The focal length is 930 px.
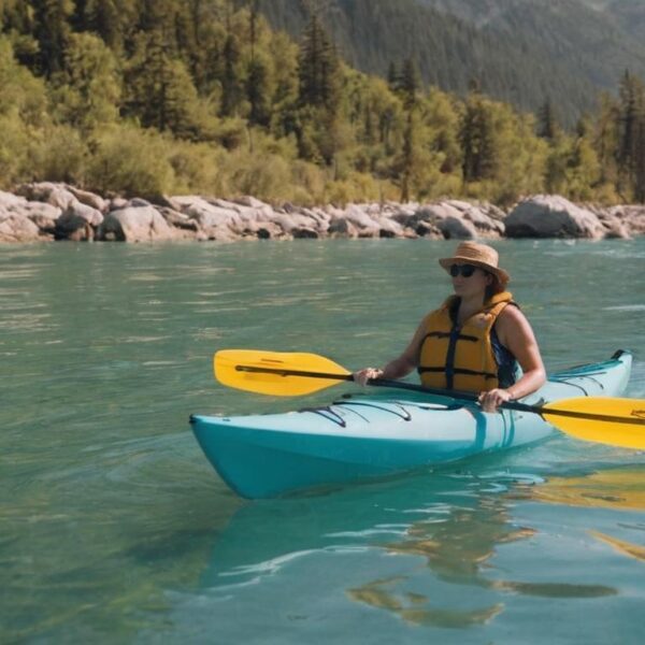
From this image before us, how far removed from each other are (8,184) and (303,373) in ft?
90.5

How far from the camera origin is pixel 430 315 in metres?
4.79

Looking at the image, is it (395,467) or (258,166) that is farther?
(258,166)

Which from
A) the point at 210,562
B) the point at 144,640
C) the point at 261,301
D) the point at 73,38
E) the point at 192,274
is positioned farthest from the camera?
the point at 73,38

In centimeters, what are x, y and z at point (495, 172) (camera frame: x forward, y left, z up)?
(5747, -1061, 922)

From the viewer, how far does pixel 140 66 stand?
5150 cm

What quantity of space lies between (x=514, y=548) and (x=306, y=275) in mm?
12272

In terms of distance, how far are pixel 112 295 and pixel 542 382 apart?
831cm

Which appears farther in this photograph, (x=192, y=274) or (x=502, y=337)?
(x=192, y=274)

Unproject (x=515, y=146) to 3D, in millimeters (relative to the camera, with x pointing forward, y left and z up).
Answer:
(62750, -12957, 11802)

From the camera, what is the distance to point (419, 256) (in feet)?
70.7

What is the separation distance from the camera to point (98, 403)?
5801mm

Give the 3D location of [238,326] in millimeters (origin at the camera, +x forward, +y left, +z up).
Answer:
(9320, 842, -38)

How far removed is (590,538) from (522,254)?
66.1ft

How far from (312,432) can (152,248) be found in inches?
728

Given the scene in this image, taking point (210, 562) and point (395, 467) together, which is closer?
point (210, 562)

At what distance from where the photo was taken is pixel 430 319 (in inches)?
189

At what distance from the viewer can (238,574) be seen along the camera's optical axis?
3.12 m

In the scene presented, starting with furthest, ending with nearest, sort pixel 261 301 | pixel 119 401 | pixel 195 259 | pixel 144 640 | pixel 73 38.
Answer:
pixel 73 38 > pixel 195 259 > pixel 261 301 > pixel 119 401 > pixel 144 640

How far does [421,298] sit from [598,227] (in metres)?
23.3

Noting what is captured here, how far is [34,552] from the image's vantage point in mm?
3324

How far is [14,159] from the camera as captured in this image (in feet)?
102

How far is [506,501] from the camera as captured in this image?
12.9ft
